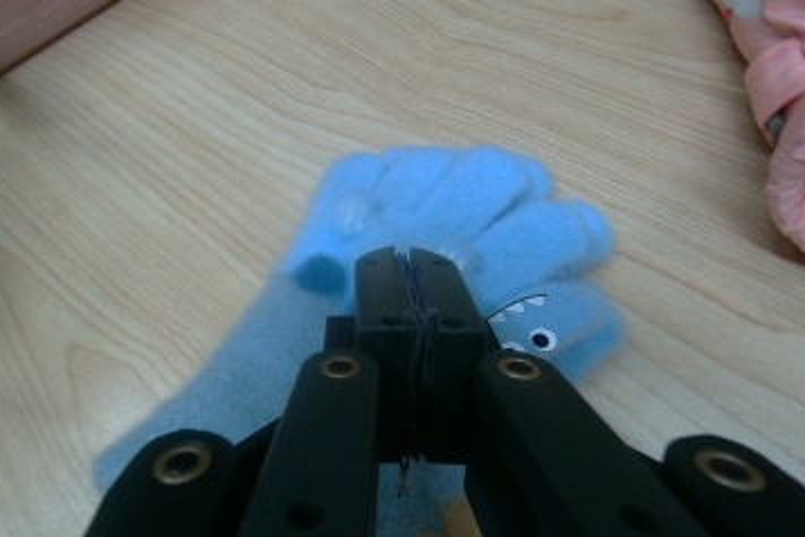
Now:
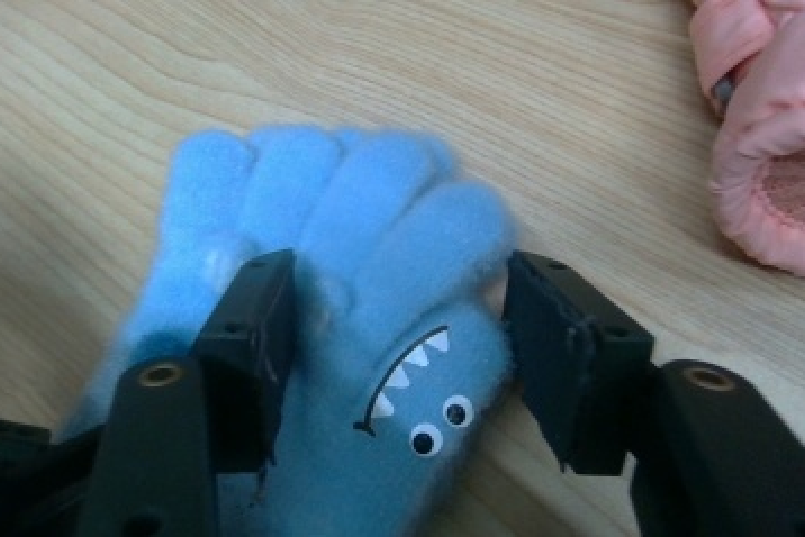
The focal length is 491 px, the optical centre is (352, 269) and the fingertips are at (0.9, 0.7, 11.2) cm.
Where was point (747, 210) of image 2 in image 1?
[800, 210]
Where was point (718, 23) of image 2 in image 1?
[769, 72]
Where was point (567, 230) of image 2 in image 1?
[642, 231]
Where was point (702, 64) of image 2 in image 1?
[756, 103]
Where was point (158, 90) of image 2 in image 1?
[290, 111]
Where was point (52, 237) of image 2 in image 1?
[203, 219]
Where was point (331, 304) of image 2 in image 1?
[460, 265]
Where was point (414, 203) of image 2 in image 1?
[518, 206]
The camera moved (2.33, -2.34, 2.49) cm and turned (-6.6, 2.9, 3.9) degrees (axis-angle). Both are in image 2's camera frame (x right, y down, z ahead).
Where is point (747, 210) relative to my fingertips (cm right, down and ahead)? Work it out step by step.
In image 1: (800, 210)
Lens distortion: small
Without the rotation = (800, 210) rotated by (6.6, -2.9, -3.9) degrees = (759, 126)
Disparity in y = 126 − 210 = -84 px
Pixels from centre = 126 − 269 = -143 px
Depth = (focal length × move down − pixels from centre × move ahead) / disparity = (491 × (-2.34) − (-143) × 2.49) / (-84) = (-1148.94 − (-356.07)) / (-84) = -792.87 / (-84) = 9.4 cm
Right of the camera = (x − centre x) × depth / focal length = (747 − 352) × 9.4 / 491 = 7.6 cm
Down from the camera = (y − centre y) × depth / focal length = (210 − 269) × 9.4 / 491 = -1.1 cm
From the fingertips = (right, down, depth) − fingertips = (7.6, -1.1, 9.4) − (0.9, 0.7, 11.2) = (6.7, -1.8, -1.8) cm
Would closing now pinch that exact spot? no
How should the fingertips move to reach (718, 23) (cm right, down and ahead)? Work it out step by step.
In image 1: (769, 72)
Lens distortion: small
Without the rotation = (769, 72) rotated by (6.6, -2.9, -3.9) degrees = (734, -16)
Disparity in y = -16 − 23 = -39 px
Pixels from centre = -16 − 269 = -285 px
Depth = (focal length × move down − pixels from centre × move ahead) / disparity = (491 × (-2.34) − (-285) × 2.49) / (-39) = (-1148.94 − (-709.65)) / (-39) = -439.29 / (-39) = 11.3 cm
Right of the camera = (x − centre x) × depth / focal length = (718 − 352) × 11.3 / 491 = 8.4 cm
Down from the camera = (y − centre y) × depth / focal length = (23 − 269) × 11.3 / 491 = -5.7 cm
From the fingertips = (right, down, depth) − fingertips = (8.4, -5.7, 11.3) − (0.9, 0.7, 11.2) = (7.5, -6.4, 0.1) cm
Would closing now pinch that exact spot? no
